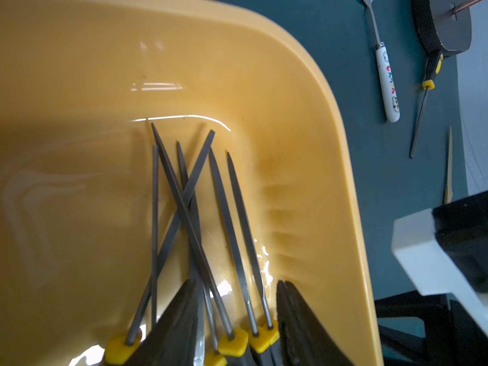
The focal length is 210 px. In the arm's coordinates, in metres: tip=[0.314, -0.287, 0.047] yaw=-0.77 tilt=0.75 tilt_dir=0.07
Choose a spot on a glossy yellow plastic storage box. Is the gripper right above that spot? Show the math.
Glossy yellow plastic storage box: pixel (62, 70)
Spot straight below the gripper: (212, 272)
Offset right in the image ≈ -0.068 m
Offset up in the image ≈ 0.084 m
Image right, in the arm's axes = (cos(yaw), sin(yaw)) = (cos(-0.77), sin(-0.77)) = (0.718, -0.696)
Image up, in the arm's axes = (-sin(yaw), cos(yaw)) = (0.696, 0.718)
Move = offset right × image right + offset up × image up = -0.068 × (0.718, -0.696) + 0.084 × (0.696, 0.718) = (0.010, 0.108) m
New position = tip + move = (0.314, -0.287) + (0.010, 0.108) = (0.324, -0.179) m
Distance to move = √(0.010² + 0.108²) = 0.108 m
Lined up (within 0.02 m)? 0.108 ≥ 0.02, so no
